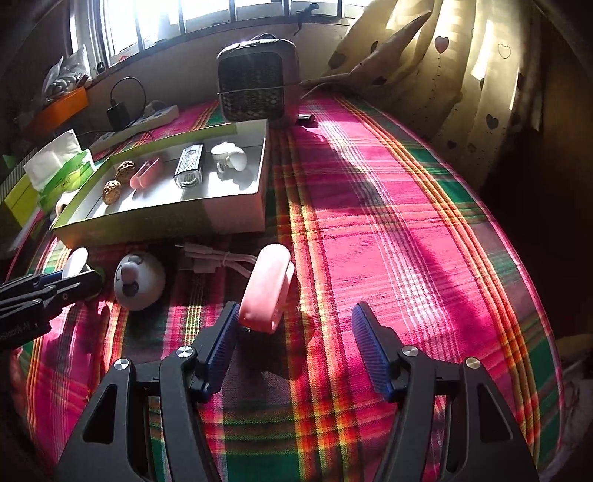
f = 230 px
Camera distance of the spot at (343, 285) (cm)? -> roughly 13.6 centimetres
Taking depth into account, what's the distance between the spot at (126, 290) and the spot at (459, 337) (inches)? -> roughly 8.4 inches
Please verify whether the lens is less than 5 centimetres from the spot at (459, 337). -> no
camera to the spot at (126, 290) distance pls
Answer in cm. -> roughly 11.8 centimetres
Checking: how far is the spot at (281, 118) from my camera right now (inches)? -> roughly 10.2 inches
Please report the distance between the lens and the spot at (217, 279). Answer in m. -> roughly 0.143 metres
